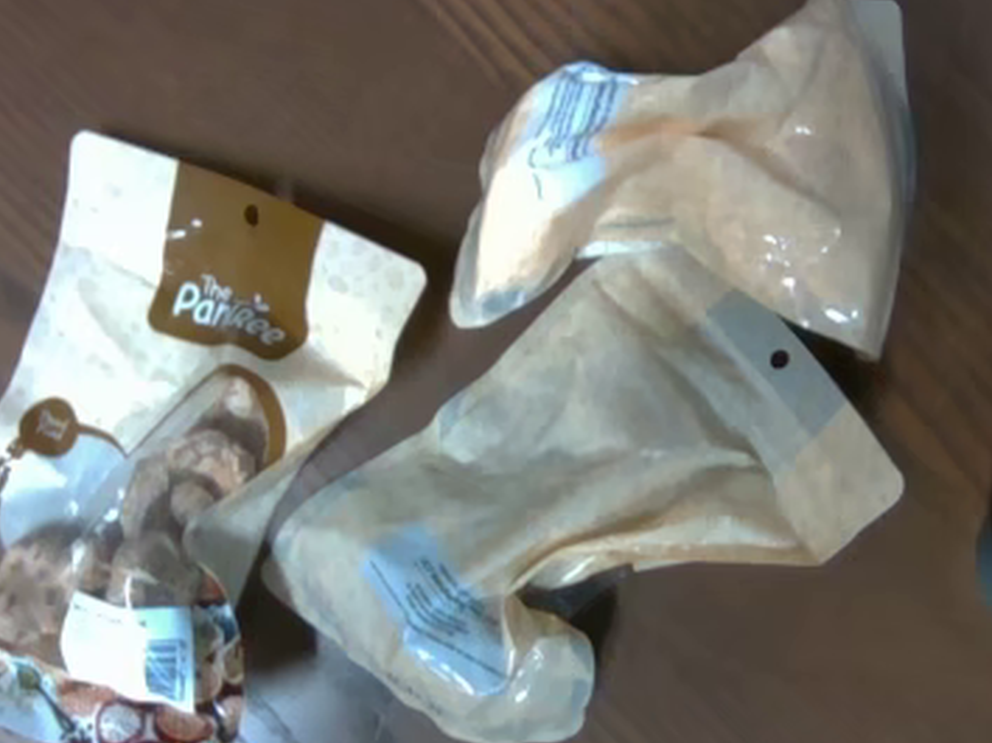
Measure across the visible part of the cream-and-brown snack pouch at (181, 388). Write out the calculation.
Actual span ≈ 22.1 cm
Edges: (47, 740), (256, 192)
Apparent span = √((256 - 47)² + (740 - 192)²) = 587 px
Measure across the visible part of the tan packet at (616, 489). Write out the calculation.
Actual span ≈ 20.4 cm
Edges: (385, 680), (798, 339)
Apparent span = √((798 - 385)² + (680 - 339)²) = 536 px
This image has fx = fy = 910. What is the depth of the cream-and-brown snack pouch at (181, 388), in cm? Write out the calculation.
Depth = focal length · actual span / apparent span = 910 · 22.1 / 587 = 34.3 cm
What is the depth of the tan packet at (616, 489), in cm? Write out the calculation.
Depth = focal length · actual span / apparent span = 910 · 20.4 / 536 = 34.6 cm
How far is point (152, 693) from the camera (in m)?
0.322
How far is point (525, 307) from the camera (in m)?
0.376
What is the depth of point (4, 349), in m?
0.361
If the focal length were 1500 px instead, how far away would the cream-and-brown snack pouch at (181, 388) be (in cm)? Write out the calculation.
Depth = focal length · actual span / apparent span = 1500 · 22.1 / 587 = 56.5 cm
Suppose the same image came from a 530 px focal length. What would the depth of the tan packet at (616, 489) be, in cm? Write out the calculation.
Depth = focal length · actual span / apparent span = 530 · 20.4 / 536 = 20.2 cm
